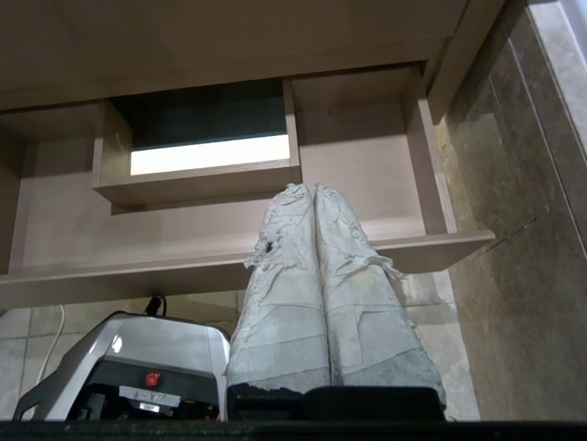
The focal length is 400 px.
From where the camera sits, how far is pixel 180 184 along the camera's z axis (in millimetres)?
786

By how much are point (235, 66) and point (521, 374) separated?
0.75 metres

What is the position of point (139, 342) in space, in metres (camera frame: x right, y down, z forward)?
(-0.311, 0.246, 0.789)

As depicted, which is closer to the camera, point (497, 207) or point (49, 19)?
point (49, 19)

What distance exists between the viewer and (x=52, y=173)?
90.3cm

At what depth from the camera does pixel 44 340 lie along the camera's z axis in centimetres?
102.0

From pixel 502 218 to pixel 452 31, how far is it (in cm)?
34.0

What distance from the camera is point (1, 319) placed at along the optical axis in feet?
3.42

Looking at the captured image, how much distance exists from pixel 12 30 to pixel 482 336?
1021mm

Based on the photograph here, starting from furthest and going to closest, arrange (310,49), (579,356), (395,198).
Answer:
(395,198) > (310,49) > (579,356)

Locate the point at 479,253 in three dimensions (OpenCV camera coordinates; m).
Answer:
(0.388, 0.069, 0.838)

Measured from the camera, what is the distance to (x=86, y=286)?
0.68 meters

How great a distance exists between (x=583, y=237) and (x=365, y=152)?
451mm

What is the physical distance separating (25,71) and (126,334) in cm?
51.9

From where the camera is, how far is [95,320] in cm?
104.2

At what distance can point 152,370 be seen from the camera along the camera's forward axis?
2.526ft

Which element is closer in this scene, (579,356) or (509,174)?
(579,356)

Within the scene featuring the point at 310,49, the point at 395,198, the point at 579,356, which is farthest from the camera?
the point at 395,198

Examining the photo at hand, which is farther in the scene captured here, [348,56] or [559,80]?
[348,56]

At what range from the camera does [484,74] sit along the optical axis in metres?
0.75

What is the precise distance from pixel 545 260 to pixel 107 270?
2.237 feet

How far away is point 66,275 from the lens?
24.64 inches

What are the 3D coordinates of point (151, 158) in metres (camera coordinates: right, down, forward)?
(-0.342, -0.148, 0.953)
